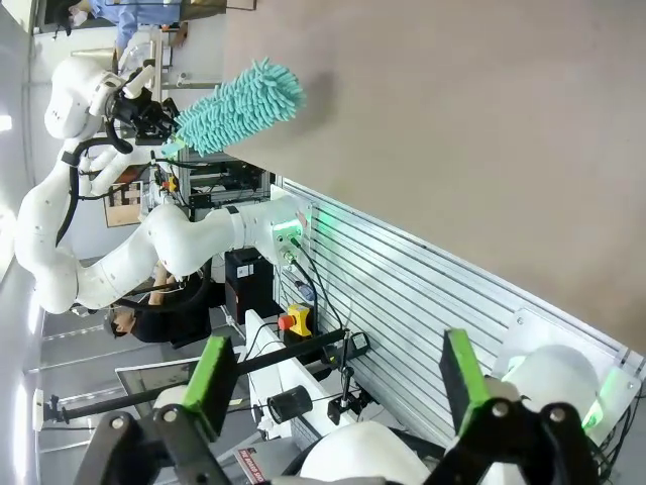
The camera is 0.36 meters above the table.
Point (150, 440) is 0.37 meters above the table.
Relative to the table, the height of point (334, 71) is 0.00 meters.
